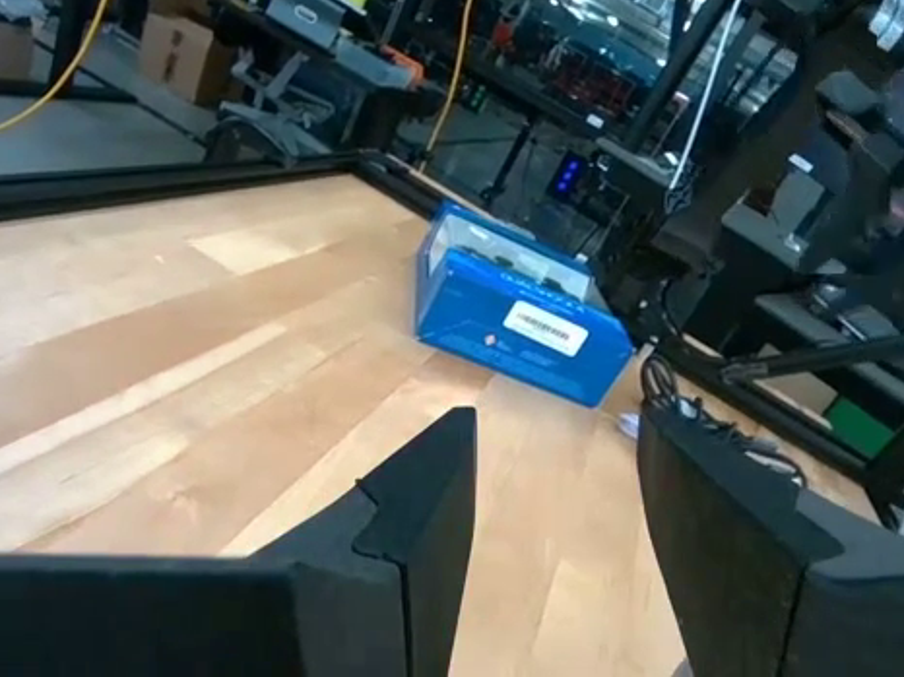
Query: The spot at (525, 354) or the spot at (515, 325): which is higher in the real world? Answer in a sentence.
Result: The one that's higher is the spot at (515, 325).
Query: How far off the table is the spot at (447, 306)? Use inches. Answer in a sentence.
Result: Relative to the table, the height of the spot at (447, 306) is 1.4 inches.
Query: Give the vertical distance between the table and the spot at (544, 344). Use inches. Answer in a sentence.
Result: Relative to the table, the height of the spot at (544, 344) is 1.6 inches.
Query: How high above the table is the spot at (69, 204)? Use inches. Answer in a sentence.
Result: Relative to the table, the height of the spot at (69, 204) is 0.0 inches.
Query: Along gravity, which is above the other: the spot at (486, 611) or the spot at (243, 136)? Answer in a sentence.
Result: Of the spot at (486, 611) and the spot at (243, 136), the spot at (243, 136) is higher.
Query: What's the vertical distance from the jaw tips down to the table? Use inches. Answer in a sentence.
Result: To bring its tips level with the table, the hand must descend 7.1 inches.
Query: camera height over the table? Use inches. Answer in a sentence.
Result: The camera is 9.2 inches above the table.
